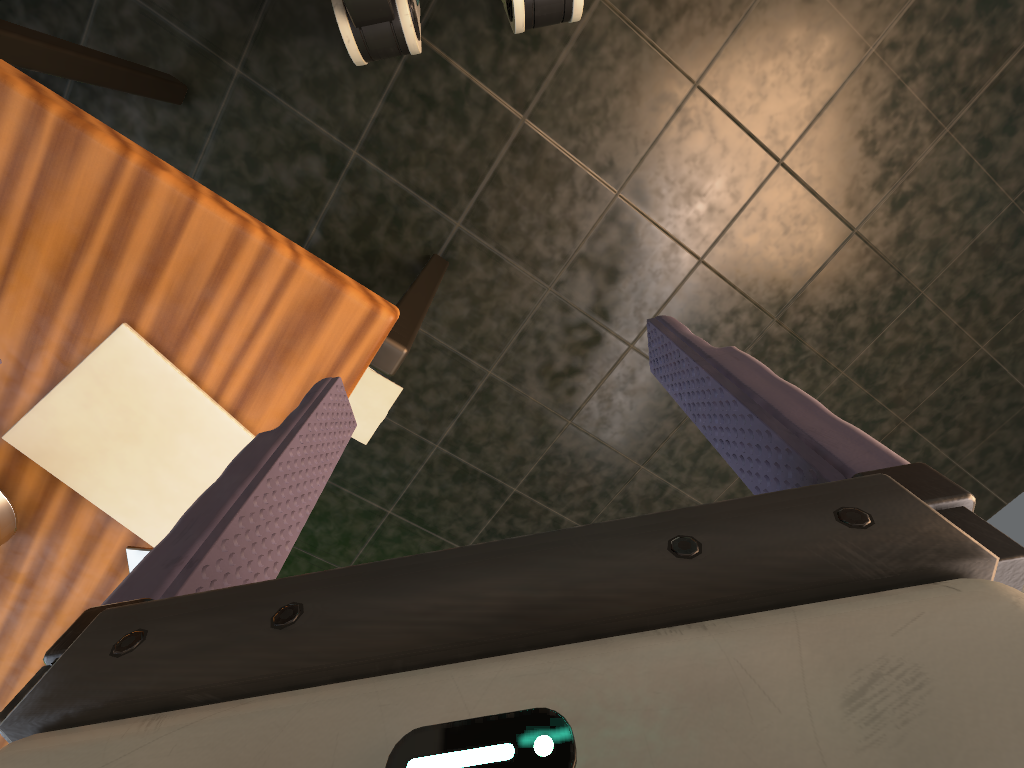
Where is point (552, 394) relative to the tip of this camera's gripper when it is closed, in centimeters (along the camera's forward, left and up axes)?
(127.7, -12.9, -3.6)

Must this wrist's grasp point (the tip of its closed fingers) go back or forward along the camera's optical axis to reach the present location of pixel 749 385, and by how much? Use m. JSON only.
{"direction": "back", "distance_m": 0.076}

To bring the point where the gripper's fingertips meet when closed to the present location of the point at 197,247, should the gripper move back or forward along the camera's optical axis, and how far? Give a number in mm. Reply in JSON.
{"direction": "forward", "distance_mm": 330}

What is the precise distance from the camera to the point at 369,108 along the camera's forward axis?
1.17 meters

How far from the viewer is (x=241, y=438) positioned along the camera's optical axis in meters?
0.62

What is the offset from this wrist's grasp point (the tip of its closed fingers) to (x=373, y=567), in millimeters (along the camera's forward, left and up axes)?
(-131, 16, -34)

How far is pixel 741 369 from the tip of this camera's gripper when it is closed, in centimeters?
9.9

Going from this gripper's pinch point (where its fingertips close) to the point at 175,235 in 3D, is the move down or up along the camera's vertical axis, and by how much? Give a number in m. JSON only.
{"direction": "up", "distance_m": 0.157}

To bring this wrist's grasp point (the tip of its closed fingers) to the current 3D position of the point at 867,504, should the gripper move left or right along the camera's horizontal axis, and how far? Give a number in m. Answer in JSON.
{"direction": "right", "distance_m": 0.058}

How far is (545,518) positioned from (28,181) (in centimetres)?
147.0

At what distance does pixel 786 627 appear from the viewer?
2.18 inches

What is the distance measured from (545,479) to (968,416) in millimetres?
1382

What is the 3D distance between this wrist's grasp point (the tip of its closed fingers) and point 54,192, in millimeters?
594

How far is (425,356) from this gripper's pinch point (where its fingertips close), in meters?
1.24

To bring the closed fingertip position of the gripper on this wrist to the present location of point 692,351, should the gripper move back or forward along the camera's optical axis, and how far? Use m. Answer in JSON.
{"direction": "back", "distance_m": 0.046}

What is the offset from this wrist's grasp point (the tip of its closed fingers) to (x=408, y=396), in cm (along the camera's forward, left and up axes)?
(125.8, 30.4, -4.2)

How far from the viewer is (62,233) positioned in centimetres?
52.7

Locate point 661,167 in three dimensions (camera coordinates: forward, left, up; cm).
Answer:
(125.1, -38.2, 55.4)

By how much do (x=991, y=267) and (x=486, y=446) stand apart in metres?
1.55

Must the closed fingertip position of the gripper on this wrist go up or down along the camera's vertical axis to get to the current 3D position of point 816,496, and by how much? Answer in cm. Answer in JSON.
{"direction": "down", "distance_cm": 2.2}
